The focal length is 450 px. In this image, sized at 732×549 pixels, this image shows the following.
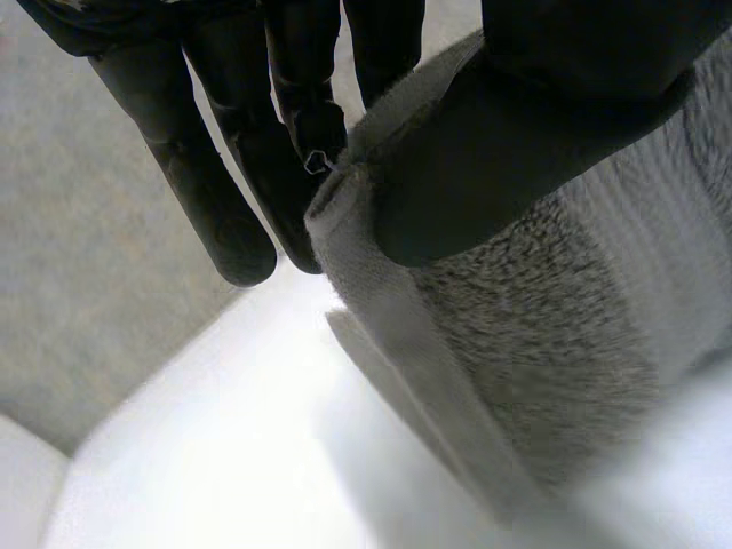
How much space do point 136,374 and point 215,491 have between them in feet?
1.19

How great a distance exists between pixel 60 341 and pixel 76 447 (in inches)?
5.86

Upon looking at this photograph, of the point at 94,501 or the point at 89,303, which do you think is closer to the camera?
the point at 94,501

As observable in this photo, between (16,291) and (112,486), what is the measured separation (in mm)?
281

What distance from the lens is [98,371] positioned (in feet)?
1.98

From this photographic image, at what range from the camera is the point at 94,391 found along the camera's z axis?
1.983 ft

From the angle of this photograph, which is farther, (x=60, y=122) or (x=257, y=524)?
(x=60, y=122)

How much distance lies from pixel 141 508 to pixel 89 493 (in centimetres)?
13.8

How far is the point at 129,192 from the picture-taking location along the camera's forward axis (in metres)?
0.58

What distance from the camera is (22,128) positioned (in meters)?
0.52

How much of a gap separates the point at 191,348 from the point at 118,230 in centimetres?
18.2

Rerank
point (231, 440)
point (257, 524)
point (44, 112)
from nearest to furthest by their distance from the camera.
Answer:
point (257, 524)
point (231, 440)
point (44, 112)

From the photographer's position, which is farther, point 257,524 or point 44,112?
point 44,112

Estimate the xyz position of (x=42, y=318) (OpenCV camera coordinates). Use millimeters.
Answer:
(-412, 51, 565)

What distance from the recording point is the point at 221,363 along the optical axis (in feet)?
1.67

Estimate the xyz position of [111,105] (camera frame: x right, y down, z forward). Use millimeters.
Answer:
(-315, -213, 548)

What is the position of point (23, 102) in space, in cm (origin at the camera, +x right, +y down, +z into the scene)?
(-39.7, -20.4, 51.4)

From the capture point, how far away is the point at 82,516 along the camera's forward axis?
0.44m

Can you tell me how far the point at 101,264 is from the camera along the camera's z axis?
57.9 centimetres

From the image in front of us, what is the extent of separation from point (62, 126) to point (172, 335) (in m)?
0.29

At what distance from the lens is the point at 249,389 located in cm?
41.7

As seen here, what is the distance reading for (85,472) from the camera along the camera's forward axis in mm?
522

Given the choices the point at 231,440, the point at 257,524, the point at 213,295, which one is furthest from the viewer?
the point at 213,295
